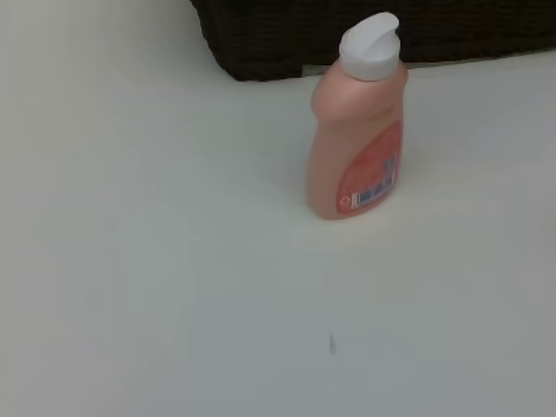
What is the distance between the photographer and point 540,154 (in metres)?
0.526

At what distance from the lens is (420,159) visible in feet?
1.720

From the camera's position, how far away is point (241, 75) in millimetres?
549

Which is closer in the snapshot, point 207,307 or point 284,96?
point 207,307

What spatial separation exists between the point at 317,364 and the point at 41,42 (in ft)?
1.049

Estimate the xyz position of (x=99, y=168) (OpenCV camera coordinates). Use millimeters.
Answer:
(-109, -24, 518)

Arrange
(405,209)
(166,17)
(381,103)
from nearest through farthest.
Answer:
(381,103)
(405,209)
(166,17)

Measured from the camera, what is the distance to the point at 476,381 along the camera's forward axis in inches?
16.52

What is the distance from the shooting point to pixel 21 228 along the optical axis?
19.10 inches

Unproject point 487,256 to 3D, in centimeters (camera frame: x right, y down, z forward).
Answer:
(11.8, 2.7, 47.3)

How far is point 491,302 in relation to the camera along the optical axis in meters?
0.452

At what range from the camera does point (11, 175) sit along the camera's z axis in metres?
0.513

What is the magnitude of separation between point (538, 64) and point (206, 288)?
0.289 meters

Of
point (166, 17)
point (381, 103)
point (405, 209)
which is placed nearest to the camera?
point (381, 103)

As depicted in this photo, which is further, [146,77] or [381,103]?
[146,77]

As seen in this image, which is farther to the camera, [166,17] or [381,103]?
[166,17]

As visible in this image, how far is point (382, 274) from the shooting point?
18.29 inches

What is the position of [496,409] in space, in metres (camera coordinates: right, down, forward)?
(0.107, 0.099, 0.410)

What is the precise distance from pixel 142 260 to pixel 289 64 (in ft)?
0.542

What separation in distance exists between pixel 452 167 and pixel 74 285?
236mm

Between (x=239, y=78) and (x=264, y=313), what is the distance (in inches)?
7.12

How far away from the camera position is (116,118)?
548 millimetres

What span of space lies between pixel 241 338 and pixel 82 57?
256 millimetres
